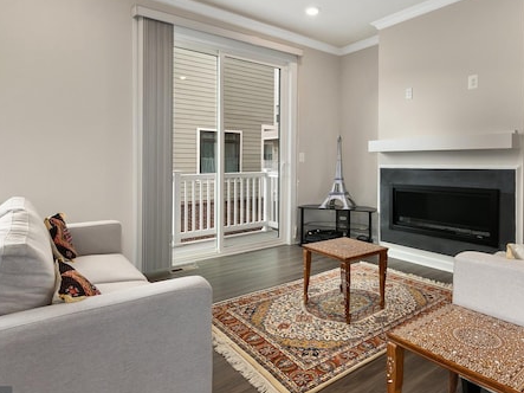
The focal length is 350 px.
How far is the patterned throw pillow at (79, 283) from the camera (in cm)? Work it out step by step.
Opposite edges: (56, 292), (100, 292)
Actual size ≈ 15.6 cm
Apparent size = 100 − 56 = 44 px
Distance = focal length × actual size / apparent size = 350 × 15.6 / 44 = 124.1 cm
